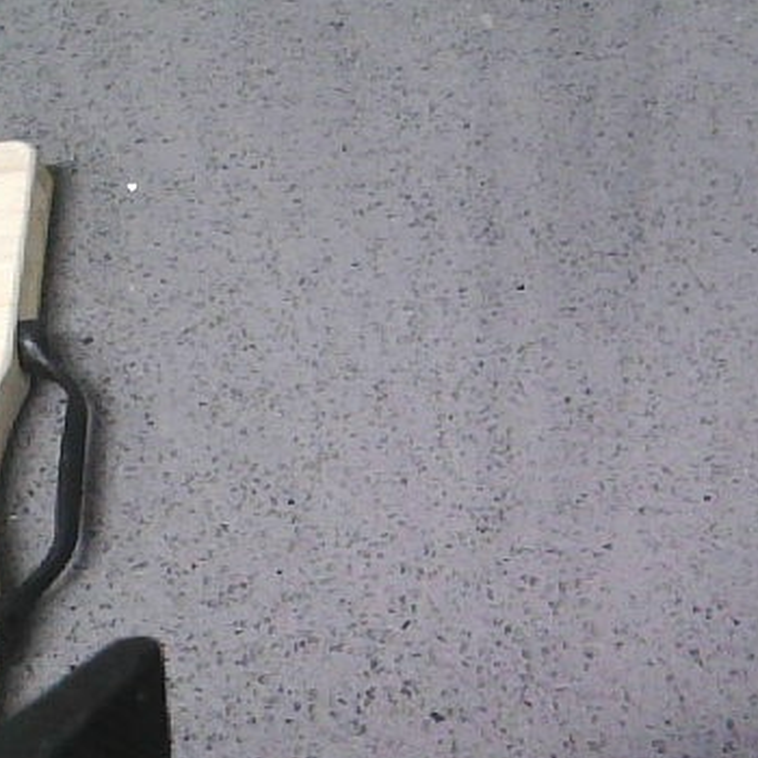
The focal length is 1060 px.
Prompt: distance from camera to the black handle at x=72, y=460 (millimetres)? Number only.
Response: 325

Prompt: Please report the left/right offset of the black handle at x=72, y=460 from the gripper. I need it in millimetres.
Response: left: 138

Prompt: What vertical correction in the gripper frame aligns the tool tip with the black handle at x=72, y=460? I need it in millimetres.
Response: down: 54

